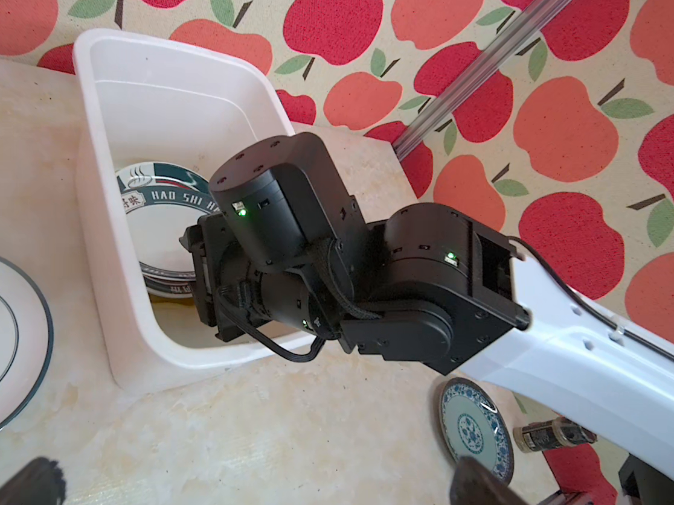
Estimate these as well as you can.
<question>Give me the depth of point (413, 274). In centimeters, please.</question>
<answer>I'd estimate 21.8 centimeters.</answer>
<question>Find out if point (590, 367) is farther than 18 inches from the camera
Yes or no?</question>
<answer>No</answer>
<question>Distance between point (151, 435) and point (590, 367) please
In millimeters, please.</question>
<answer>About 368 millimeters, straight-line.</answer>
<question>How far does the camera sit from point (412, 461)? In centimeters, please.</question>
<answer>I'd say 59.4 centimeters.</answer>
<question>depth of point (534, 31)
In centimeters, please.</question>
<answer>About 85.6 centimeters from the camera.</answer>
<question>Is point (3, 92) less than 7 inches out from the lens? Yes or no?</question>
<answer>No</answer>
